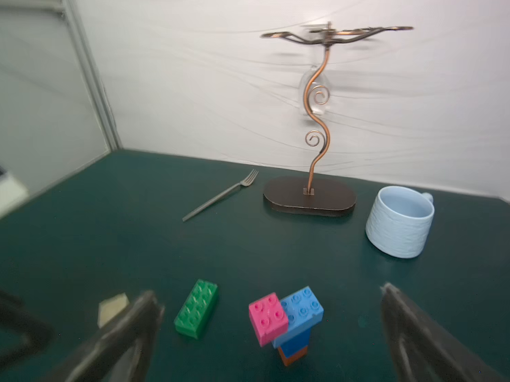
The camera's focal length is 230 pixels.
(1) Cutting the photo along a vertical line between the orange brick at <287, 361> and the green brick at <196, 310>, which half, left or right, would the green brick at <196, 310> end up in?
Solution: left
(2) If the arm picks up objects in order from the left of the image to the right, which does it grab first, the green brick at <196, 310> or the orange brick at <287, 361>?
Solution: the green brick
